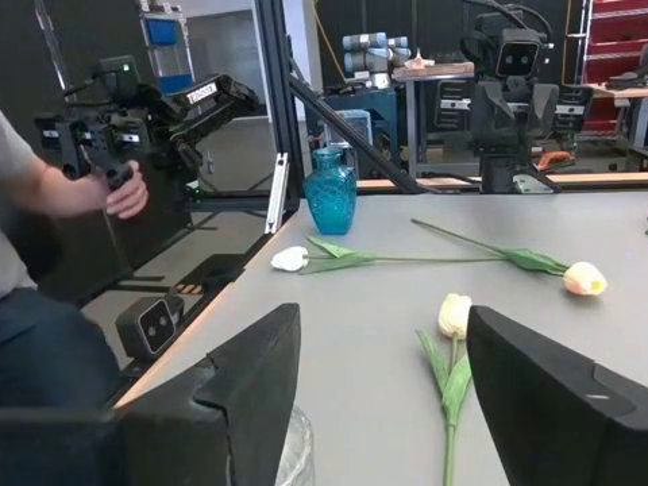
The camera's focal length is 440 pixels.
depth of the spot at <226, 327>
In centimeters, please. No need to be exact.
Approximately 47 centimeters
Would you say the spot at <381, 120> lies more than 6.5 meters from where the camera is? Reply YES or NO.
NO
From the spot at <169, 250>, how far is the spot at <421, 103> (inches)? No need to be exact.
Approximately 77 inches
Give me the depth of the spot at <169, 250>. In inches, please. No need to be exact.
Approximately 118 inches
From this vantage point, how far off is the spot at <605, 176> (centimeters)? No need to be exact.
Approximately 76 centimeters
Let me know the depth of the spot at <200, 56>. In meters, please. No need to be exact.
Approximately 4.37 meters
